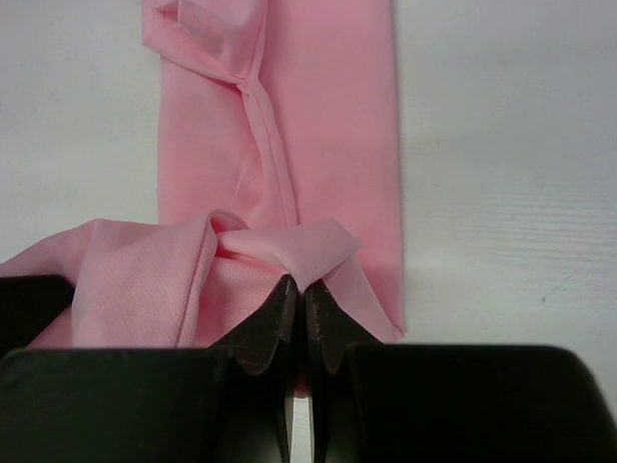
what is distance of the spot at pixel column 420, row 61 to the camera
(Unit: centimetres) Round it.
25 centimetres
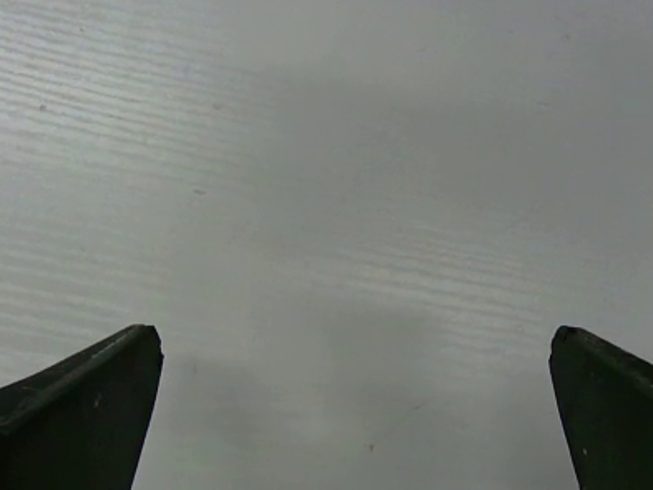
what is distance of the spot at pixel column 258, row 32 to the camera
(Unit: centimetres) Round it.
19 centimetres
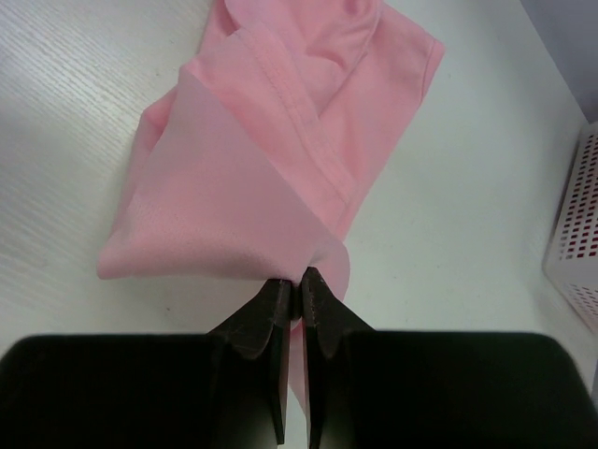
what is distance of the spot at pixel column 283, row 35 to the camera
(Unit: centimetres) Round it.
27 centimetres
